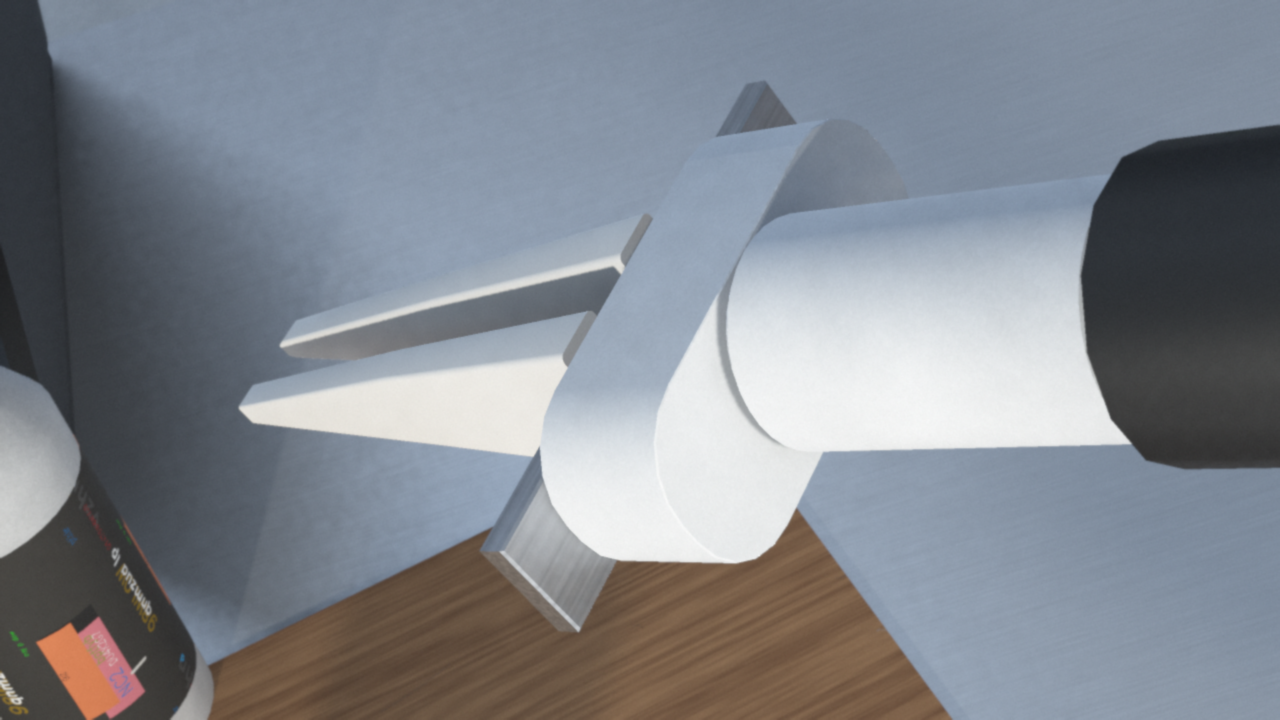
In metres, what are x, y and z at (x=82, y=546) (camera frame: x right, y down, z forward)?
(-0.162, 0.054, 0.637)

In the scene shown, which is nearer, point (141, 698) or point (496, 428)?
point (496, 428)

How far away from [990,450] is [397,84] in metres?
0.366

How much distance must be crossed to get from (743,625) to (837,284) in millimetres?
336

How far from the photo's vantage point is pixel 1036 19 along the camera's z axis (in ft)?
2.867

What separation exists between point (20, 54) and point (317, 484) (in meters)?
0.252

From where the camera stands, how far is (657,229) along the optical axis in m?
0.395

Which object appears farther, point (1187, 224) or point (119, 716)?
point (119, 716)

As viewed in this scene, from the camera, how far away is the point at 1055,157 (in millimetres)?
807

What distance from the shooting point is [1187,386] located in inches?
12.02

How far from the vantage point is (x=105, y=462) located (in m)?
0.813

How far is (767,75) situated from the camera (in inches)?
35.10

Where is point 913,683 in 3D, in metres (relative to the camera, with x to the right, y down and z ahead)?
(0.080, 0.095, 0.640)

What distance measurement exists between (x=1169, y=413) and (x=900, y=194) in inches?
4.23

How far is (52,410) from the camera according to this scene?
2.071 ft

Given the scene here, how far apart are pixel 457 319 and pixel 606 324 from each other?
7.0 centimetres

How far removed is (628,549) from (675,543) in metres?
0.013

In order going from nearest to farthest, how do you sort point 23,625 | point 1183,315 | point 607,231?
1. point 1183,315
2. point 607,231
3. point 23,625

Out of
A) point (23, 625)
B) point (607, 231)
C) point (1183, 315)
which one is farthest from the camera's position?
point (23, 625)

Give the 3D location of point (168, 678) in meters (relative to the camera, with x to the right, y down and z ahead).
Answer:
(-0.146, 0.099, 0.679)

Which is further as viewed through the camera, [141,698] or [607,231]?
[141,698]

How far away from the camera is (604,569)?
385 mm

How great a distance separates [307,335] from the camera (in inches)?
18.95
